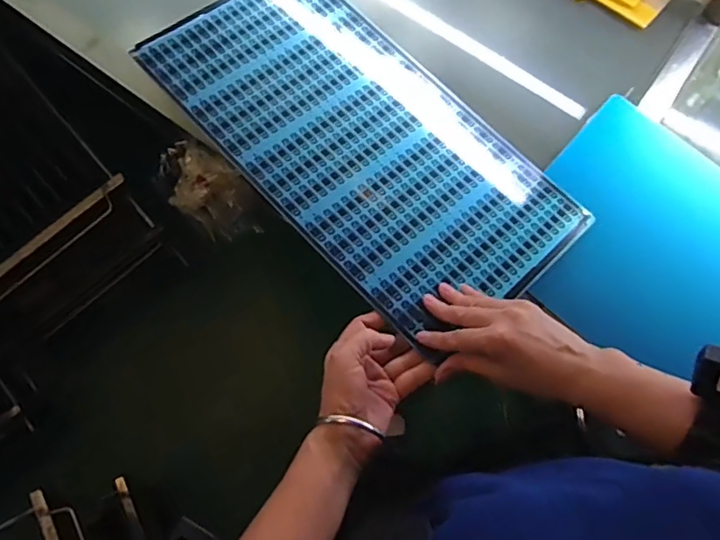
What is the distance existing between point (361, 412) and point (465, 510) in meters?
0.170

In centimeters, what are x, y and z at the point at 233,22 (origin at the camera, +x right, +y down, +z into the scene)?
(-15.3, -29.8, 64.8)

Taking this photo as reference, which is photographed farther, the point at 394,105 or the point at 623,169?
the point at 623,169

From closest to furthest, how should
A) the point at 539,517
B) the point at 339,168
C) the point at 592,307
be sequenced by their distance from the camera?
the point at 539,517 < the point at 339,168 < the point at 592,307

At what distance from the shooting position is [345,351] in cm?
45.6

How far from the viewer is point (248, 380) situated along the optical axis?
1423 millimetres

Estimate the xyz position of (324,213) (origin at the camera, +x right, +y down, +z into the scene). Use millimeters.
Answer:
(-37, -58, 559)

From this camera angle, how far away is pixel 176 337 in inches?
53.32

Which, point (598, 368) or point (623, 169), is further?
point (623, 169)

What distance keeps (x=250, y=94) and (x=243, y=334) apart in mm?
905

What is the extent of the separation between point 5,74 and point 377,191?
2.399ft

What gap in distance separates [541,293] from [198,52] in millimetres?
540

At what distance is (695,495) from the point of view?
268 mm

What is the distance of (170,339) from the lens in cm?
134.8

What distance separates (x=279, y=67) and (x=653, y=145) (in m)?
0.454

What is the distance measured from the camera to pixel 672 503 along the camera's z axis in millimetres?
263

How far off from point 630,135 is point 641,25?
139 millimetres

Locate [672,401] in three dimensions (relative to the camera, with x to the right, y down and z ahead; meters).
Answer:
(0.222, 0.093, 0.401)

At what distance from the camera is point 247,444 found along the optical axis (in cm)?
140.2

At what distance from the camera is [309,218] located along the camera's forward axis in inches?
21.76

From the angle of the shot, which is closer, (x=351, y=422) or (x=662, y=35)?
(x=351, y=422)

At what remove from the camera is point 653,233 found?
2.311 feet

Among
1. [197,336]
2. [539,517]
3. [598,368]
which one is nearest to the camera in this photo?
[539,517]
